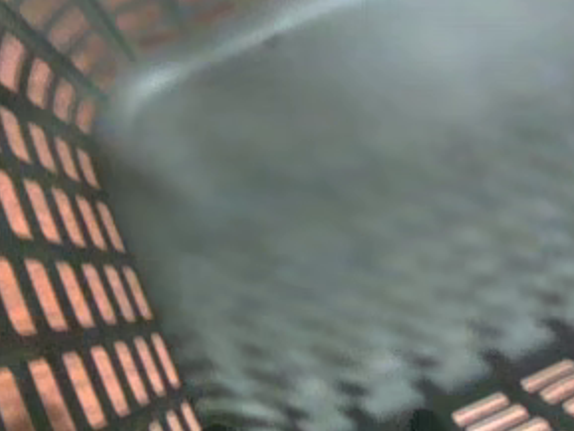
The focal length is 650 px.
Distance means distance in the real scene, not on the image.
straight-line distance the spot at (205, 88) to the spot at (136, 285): 110mm
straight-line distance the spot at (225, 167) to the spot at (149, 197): 42mm
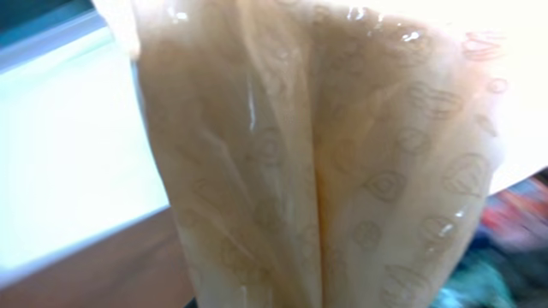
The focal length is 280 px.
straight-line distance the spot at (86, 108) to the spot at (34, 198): 206mm
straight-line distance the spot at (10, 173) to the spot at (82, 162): 101mm
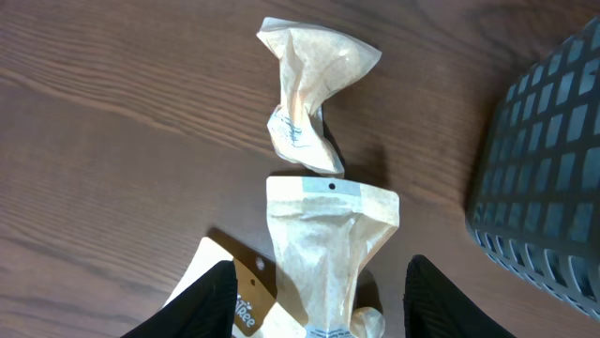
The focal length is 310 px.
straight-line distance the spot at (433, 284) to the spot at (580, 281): 170mm
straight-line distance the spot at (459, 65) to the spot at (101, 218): 492mm
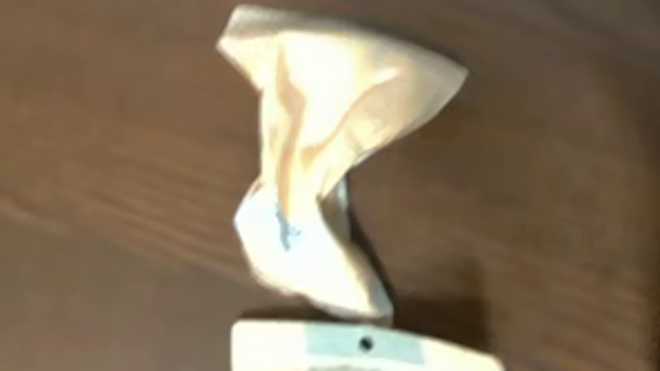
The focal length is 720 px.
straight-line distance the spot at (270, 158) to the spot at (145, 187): 108mm
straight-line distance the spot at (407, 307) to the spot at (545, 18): 206mm
